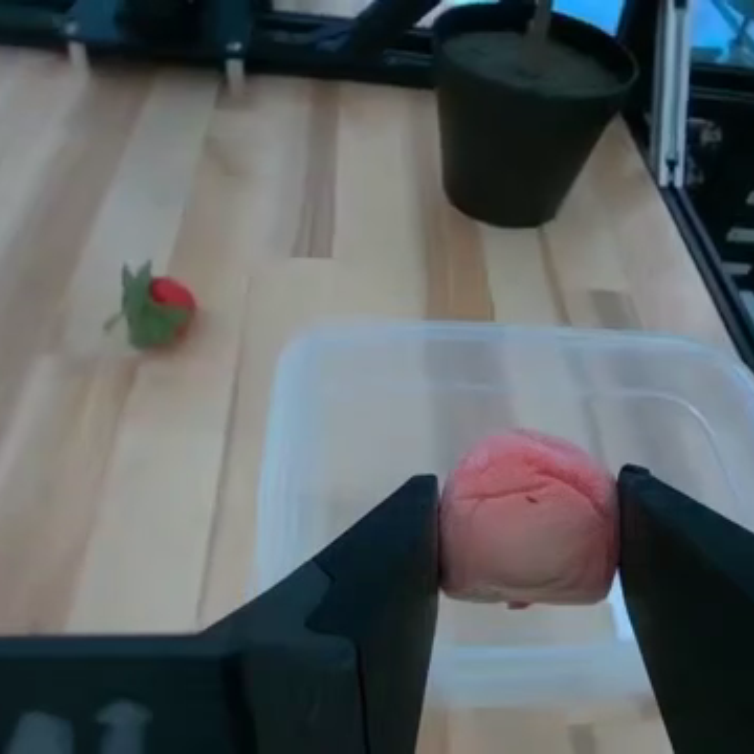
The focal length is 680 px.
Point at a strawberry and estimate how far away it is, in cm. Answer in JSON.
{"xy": [158, 304], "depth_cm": 30.7}
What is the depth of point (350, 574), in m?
0.071
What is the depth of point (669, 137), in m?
0.504
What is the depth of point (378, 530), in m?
0.083
